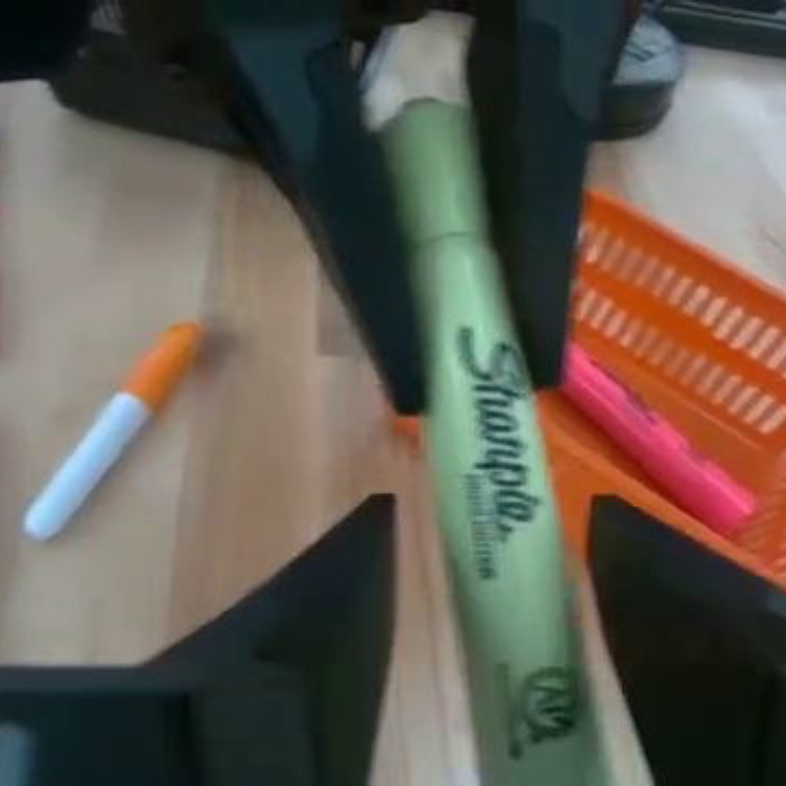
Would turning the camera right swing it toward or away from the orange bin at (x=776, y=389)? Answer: Toward.
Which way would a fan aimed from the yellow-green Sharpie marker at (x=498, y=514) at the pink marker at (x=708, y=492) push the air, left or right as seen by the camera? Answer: Right.
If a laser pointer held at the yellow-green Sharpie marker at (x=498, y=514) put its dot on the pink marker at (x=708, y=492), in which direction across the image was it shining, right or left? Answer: Right.
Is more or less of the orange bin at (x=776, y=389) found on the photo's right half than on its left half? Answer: More.
